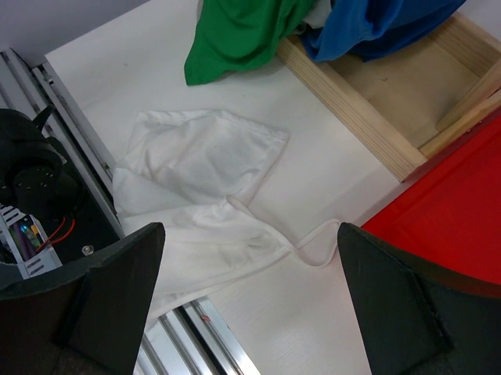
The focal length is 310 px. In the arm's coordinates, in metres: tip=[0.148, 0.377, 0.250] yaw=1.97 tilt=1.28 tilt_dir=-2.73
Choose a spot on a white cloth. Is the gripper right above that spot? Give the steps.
White cloth: pixel (189, 159)
Where the gripper would land: (261, 285)
Offset right in the image ≈ -0.096 m
Offset up in the image ≈ 0.169 m
Image right, in the arm's axes = (cos(yaw), sin(yaw)) = (cos(1.97), sin(1.97)) = (-0.389, 0.921)
Image up, in the arm's axes = (-sin(yaw), cos(yaw)) = (-0.921, -0.389)
Move = offset right × image right + offset up × image up = -0.096 × (-0.389, 0.921) + 0.169 × (-0.921, -0.389) = (-0.118, -0.154) m
New position = tip + move = (0.148, 0.377) + (-0.118, -0.154) = (0.030, 0.223) m
Distance to move = √((-0.118)² + (-0.154)²) = 0.194 m
Lined up (within 0.02 m)? 0.194 ≥ 0.02, so no
